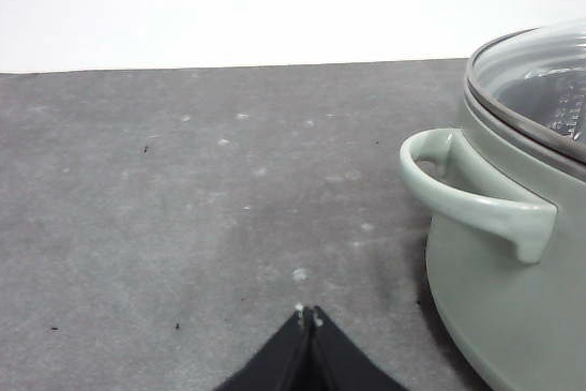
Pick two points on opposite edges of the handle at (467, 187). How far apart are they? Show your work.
Physical size ≈ 7.2 cm
Edges: (407, 139), (543, 248)
Size in the image = sqrt((543 - 407)^2 + (248 - 139)^2) = 174 px
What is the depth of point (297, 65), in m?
0.71
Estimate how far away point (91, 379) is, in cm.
25.9
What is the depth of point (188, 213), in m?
0.39
